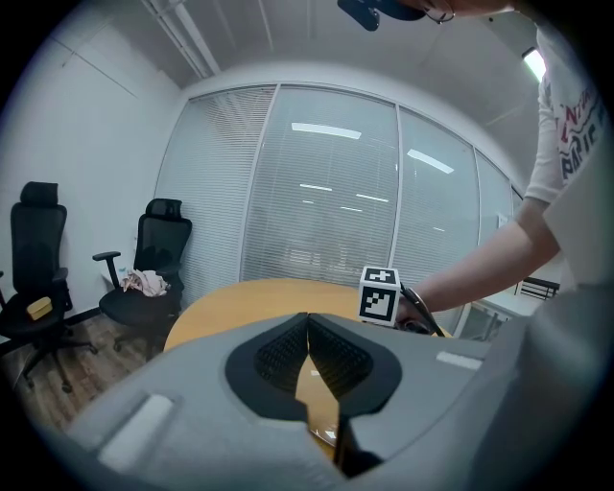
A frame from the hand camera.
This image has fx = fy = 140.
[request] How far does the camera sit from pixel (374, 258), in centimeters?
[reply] Close to 101.5 centimeters.
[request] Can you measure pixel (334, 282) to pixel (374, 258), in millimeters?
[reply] Roughly 349 millimeters in a straight line.
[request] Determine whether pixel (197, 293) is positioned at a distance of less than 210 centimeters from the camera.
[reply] Yes.
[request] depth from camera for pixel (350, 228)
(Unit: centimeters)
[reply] 101.0 centimeters or so.
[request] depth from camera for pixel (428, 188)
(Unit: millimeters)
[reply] The depth is 970 millimeters.
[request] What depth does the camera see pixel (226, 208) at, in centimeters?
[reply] Maybe 103.2 centimeters.
